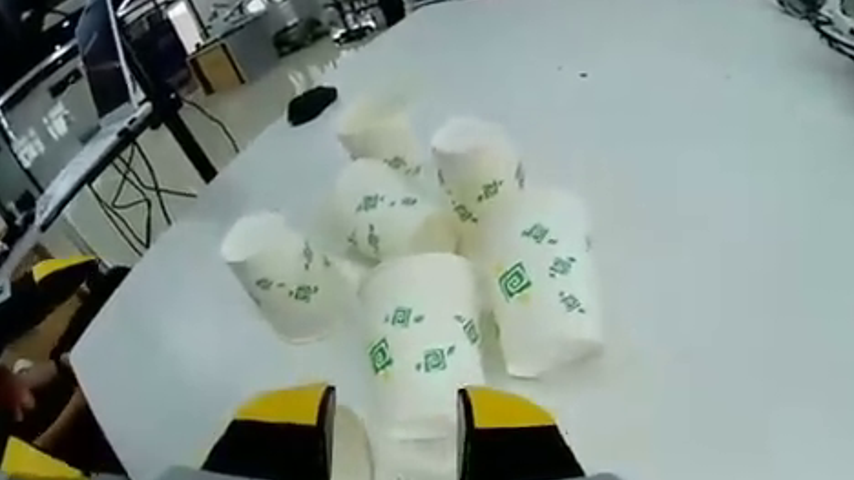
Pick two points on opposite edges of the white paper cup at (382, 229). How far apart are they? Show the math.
Real span ≈ 6.0 cm
Opposite edges: (363, 256), (414, 189)
Span in pixels = √((414 − 363)² + (256 − 189)²) = 84 px
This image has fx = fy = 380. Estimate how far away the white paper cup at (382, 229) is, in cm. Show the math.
Depth = focal length × real span ÷ span in pixels = 380 × 6.0 ÷ 84 = 27.1 cm
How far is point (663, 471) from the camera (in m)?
0.119
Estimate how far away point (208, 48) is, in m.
4.308
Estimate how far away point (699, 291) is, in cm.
18.2
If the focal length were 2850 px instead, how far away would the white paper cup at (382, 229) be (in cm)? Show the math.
Depth = focal length × real span ÷ span in pixels = 2850 × 6.0 ÷ 84 = 203.6 cm
